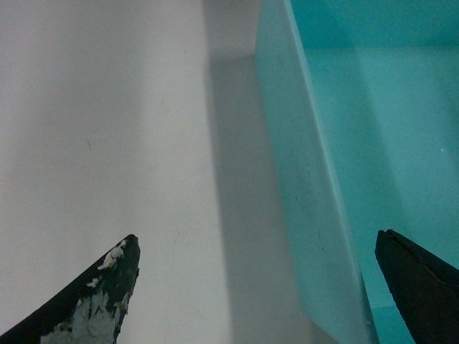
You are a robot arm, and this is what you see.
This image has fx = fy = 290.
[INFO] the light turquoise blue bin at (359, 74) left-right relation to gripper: Right
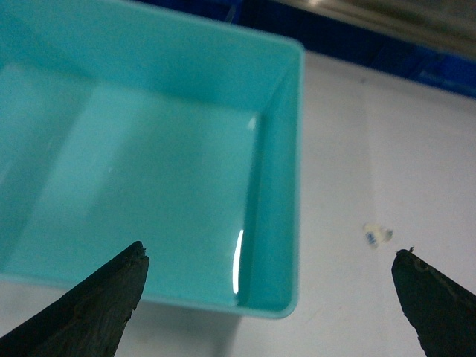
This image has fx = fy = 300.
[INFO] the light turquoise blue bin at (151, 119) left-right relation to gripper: Left
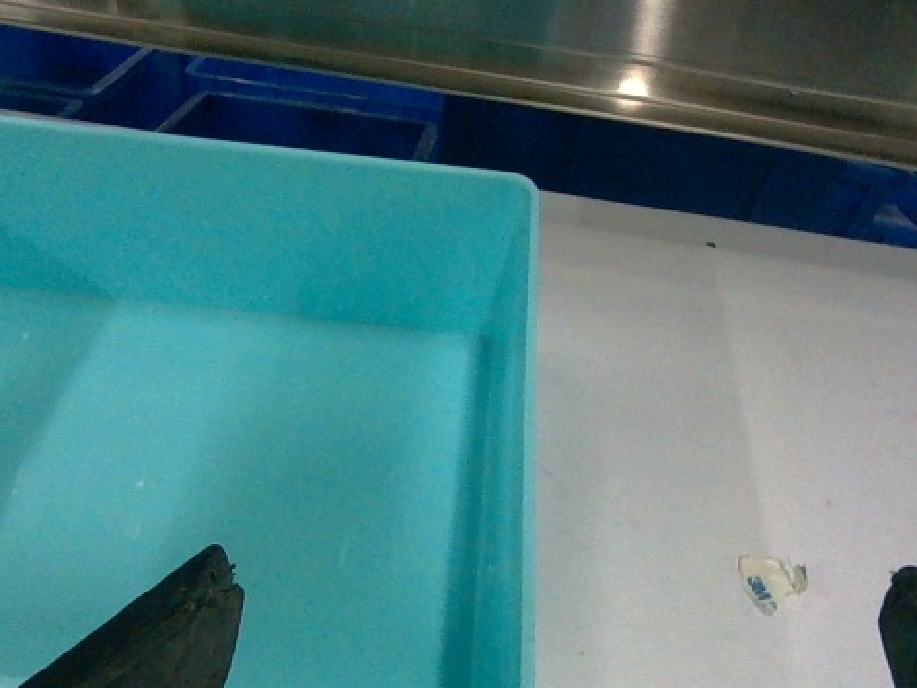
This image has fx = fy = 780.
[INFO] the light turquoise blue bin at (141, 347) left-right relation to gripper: Left
